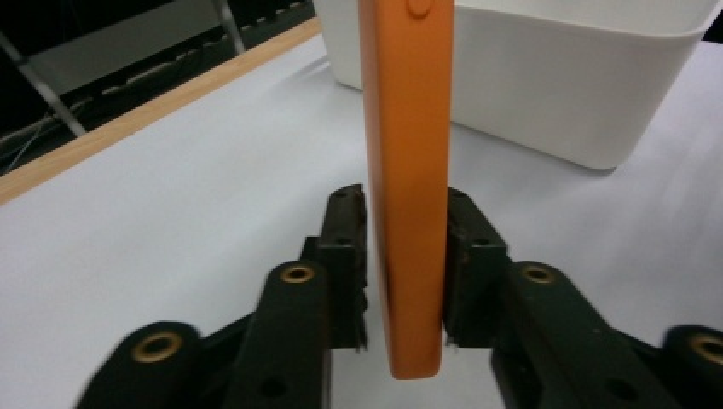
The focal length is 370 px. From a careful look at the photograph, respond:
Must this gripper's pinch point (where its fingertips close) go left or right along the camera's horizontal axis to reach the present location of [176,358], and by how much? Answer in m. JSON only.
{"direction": "left", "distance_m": 0.038}

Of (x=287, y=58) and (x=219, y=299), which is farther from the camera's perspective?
(x=287, y=58)

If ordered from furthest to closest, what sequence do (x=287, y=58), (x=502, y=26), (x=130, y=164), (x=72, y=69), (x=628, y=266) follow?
(x=72, y=69), (x=287, y=58), (x=130, y=164), (x=502, y=26), (x=628, y=266)

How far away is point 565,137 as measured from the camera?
0.243 metres

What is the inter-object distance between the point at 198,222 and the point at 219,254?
39 millimetres

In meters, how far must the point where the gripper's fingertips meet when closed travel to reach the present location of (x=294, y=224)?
0.151

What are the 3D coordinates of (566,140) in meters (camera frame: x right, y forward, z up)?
(0.136, 0.244, 0.043)

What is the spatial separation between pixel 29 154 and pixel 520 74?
2.006 m

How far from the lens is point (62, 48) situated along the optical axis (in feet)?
4.303

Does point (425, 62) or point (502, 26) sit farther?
point (502, 26)

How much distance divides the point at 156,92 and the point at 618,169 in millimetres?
2009

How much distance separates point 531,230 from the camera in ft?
0.736

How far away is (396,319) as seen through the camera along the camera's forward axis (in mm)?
87

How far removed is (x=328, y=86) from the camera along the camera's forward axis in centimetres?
37.6

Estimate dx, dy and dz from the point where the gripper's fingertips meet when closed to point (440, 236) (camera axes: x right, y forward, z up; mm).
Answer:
(7, -34, 1)

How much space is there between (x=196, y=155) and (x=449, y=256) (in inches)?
11.67

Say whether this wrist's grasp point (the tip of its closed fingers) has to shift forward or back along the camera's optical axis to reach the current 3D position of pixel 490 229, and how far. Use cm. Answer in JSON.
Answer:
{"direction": "back", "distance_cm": 2.9}

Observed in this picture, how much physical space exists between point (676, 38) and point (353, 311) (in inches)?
7.97

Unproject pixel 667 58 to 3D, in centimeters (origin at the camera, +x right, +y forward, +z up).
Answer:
(15.0, 18.0, 7.2)

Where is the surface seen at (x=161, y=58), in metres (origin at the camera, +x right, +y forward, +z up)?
(-1.047, 1.919, 0.766)

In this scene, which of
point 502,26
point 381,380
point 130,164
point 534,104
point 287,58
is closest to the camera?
point 381,380

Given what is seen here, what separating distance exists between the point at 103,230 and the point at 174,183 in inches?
2.42

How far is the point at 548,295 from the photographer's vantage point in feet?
0.219

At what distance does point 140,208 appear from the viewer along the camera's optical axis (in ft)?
0.941

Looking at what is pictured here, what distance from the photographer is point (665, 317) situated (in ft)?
0.589

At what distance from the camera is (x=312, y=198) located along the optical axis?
268 millimetres

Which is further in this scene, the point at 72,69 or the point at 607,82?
the point at 72,69
